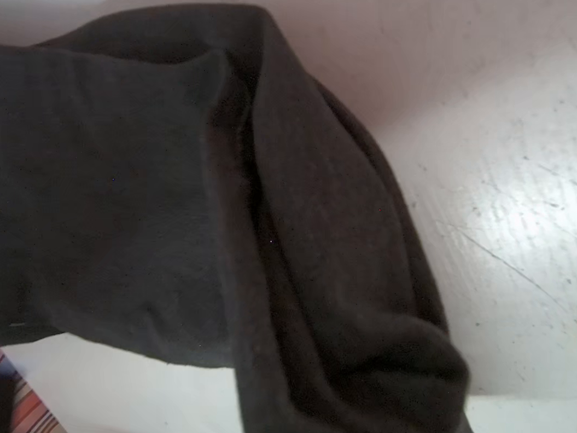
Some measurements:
For the spot at pixel (462, 194) and the spot at pixel (130, 113), which is farther from the camera?
A) the spot at pixel (462, 194) B) the spot at pixel (130, 113)
Answer: B)
For the spot at pixel (82, 429) and the spot at pixel (114, 54), which is farther from the camera?
A) the spot at pixel (114, 54) B) the spot at pixel (82, 429)
Answer: B)
For the spot at pixel (568, 318) and the spot at pixel (78, 406), which is farther from the camera?
A) the spot at pixel (78, 406) B) the spot at pixel (568, 318)
Answer: A)
The spot at pixel (387, 66) closer than 20 centimetres to the lens?
A) No B) Yes
Answer: B)
What is the distance between the spot at pixel (114, 54) and the spot at pixel (130, 113), measured point to point?
A) 0.8 centimetres B) 2.7 centimetres C) 0.4 centimetres D) 1.5 centimetres
Answer: B)
